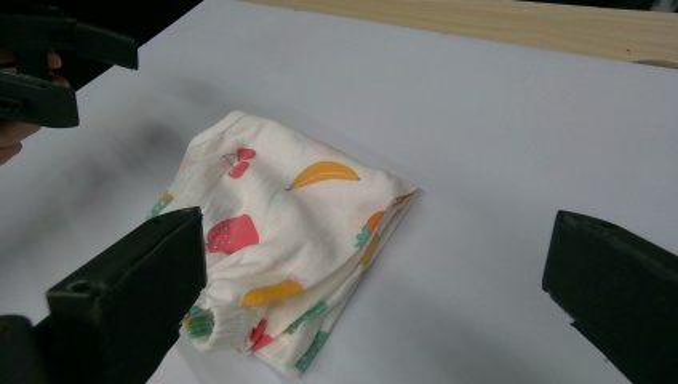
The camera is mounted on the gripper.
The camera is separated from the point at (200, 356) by 18.4 centimetres.
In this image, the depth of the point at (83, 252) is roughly 26.2 centimetres.
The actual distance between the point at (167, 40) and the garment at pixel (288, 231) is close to 42.4 centimetres.
